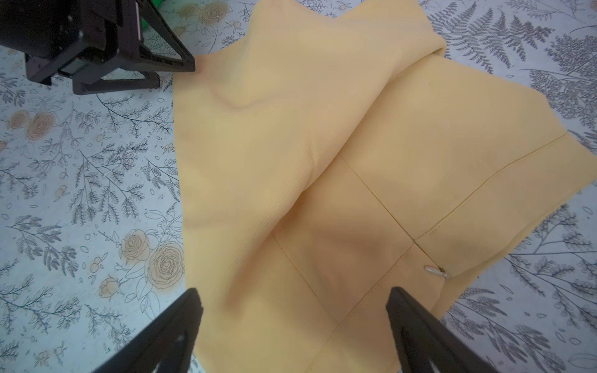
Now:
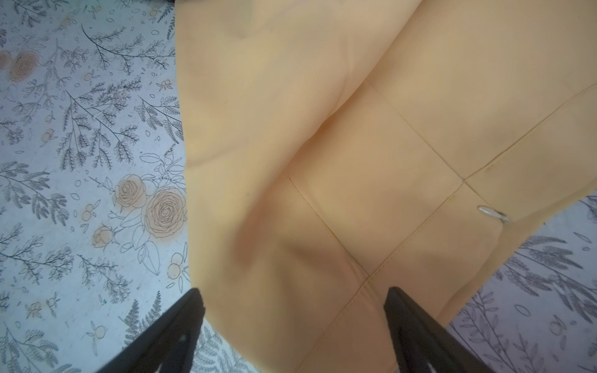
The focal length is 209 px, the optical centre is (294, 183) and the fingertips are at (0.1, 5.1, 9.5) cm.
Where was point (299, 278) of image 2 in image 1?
[281, 326]
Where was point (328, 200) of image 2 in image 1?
[306, 256]
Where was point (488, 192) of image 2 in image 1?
[433, 251]
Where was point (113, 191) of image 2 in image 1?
[120, 244]
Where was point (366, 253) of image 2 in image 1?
[336, 305]
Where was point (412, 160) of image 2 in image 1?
[373, 223]
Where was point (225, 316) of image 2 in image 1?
[217, 360]
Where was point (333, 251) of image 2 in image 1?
[309, 302]
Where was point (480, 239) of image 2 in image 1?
[427, 292]
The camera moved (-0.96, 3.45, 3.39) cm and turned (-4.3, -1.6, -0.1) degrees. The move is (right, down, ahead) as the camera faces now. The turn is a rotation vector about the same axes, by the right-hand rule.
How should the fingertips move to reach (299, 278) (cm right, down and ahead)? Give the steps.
Same point in image 1: (281, 326)
Lens distortion: small, but non-square pixels can throw off triangulation
Estimated depth ~ 14.2 cm
Right of the camera ~ 0.3 cm
Down from the camera ~ 6.1 cm
Offset = (right, down, depth) - fingertips = (0.3, 6.1, 14.2) - (0.1, 5.1, 9.5) = (0.2, 1.0, 4.7) cm
If I closed now, would that point be between the fingertips? no
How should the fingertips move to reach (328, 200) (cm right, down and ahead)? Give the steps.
Same point in image 1: (306, 256)
Lens distortion: small, but non-square pixels can throw off triangulation
Estimated depth ~ 15.1 cm
Right of the camera = (x - centre x) * depth / focal length = (328 - 294) * 15.1 / 209 = 2.5 cm
Down from the camera = (y - centre y) * depth / focal length = (200 - 183) * 15.1 / 209 = 1.2 cm
Offset = (right, down, depth) - fingertips = (2.5, 1.2, 15.1) - (0.1, 5.1, 9.5) = (2.4, -3.9, 5.6) cm
If I closed now, would that point be between the fingertips? no
